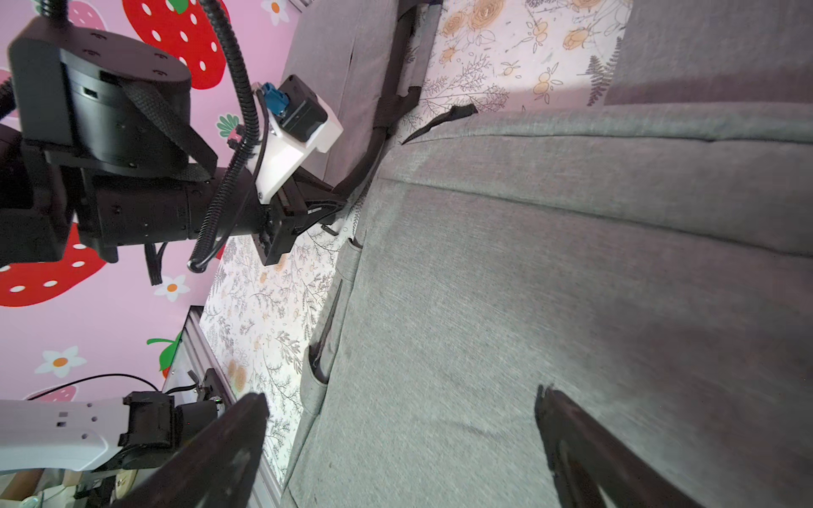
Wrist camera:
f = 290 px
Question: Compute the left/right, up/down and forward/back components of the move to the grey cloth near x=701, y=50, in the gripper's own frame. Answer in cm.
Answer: Right by 17.4 cm, up by 11.1 cm and forward by 13.6 cm

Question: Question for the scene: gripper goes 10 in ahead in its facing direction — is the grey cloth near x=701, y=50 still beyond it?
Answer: No

